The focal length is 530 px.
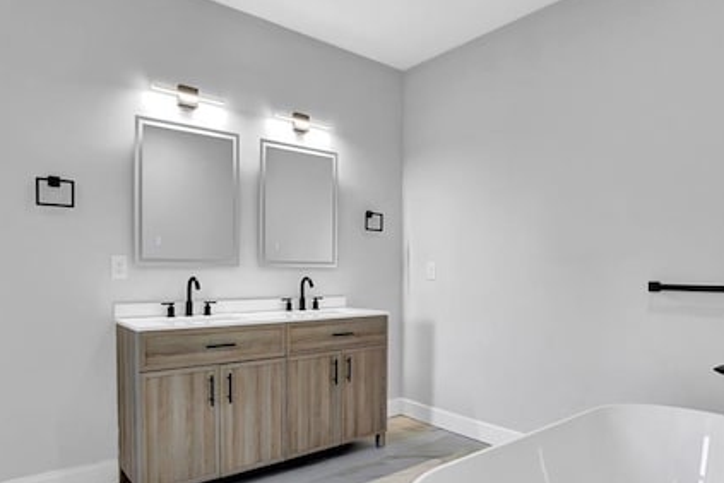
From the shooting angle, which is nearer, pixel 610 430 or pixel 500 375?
pixel 610 430

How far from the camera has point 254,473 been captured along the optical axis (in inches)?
112

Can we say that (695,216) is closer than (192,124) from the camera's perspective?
Yes

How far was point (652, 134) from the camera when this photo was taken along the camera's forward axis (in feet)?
8.87

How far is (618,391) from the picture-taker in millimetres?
2765

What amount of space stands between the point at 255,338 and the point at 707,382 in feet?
7.17

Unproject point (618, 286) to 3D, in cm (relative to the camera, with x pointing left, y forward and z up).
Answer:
(-135, 279, -25)

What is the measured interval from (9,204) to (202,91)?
1.20 metres

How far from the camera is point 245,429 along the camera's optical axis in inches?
105

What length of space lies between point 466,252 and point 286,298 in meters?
1.25

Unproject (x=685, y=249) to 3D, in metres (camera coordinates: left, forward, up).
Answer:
(-1.54, 2.55, -0.04)

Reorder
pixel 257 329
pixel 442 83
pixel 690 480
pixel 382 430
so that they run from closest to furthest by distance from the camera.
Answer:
pixel 690 480
pixel 257 329
pixel 382 430
pixel 442 83

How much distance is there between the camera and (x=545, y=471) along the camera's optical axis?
2020 mm

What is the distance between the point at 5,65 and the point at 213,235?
126cm

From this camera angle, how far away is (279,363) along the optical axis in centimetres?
283

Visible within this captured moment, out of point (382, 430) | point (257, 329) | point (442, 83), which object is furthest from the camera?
point (442, 83)

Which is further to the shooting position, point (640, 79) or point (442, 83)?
point (442, 83)

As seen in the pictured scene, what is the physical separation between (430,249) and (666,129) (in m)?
1.68

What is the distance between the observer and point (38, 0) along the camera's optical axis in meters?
2.58

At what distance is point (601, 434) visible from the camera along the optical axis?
232cm

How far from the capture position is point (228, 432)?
2.61 metres

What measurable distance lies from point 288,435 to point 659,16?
9.41 ft

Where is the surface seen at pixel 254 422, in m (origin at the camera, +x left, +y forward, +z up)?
(0.56, 2.70, -0.95)
